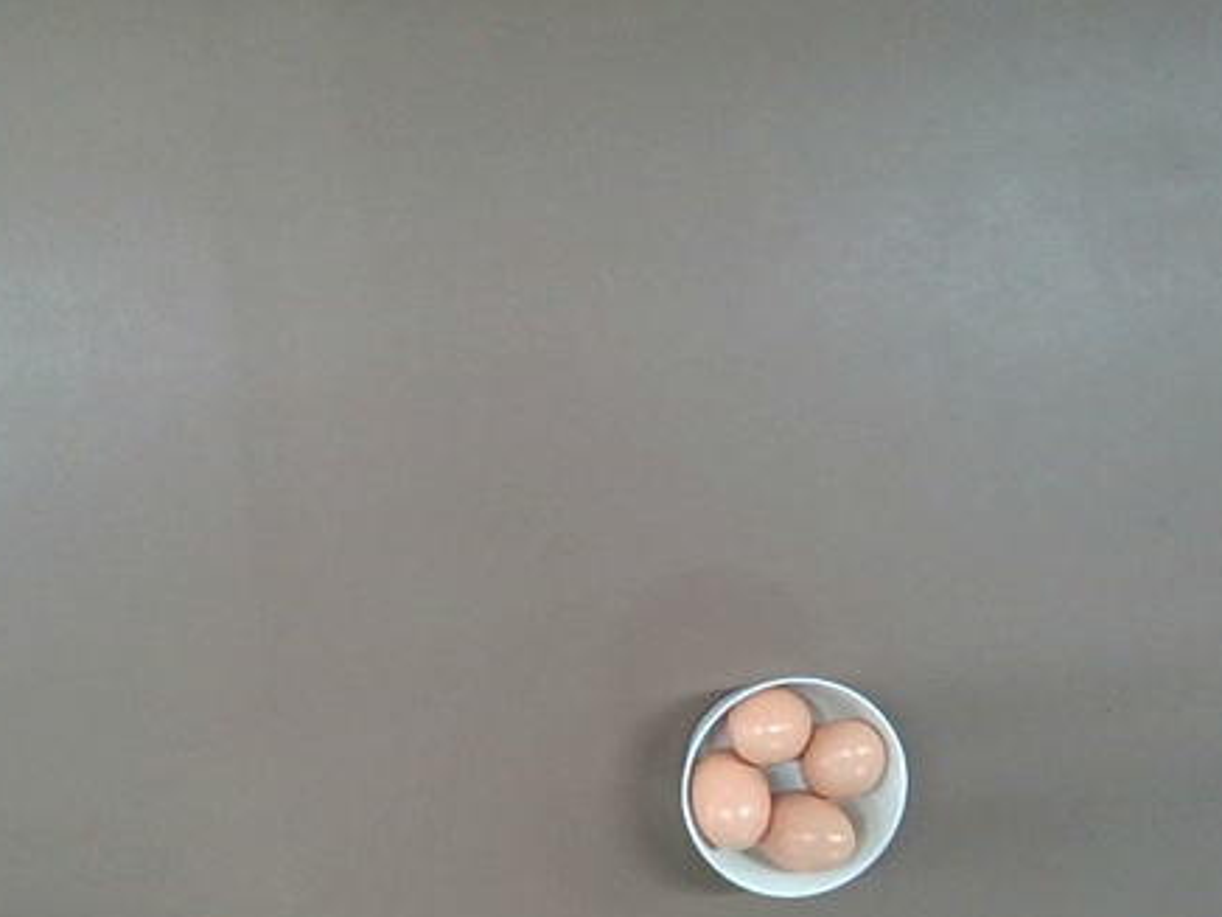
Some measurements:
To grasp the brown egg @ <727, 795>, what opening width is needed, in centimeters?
My estimate is 4.0 cm.
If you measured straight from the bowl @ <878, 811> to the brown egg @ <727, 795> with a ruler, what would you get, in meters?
Somewhere around 0.088 m.
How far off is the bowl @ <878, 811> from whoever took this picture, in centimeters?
About 58.1 cm.
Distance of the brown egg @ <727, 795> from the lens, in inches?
That's 22.3 in.
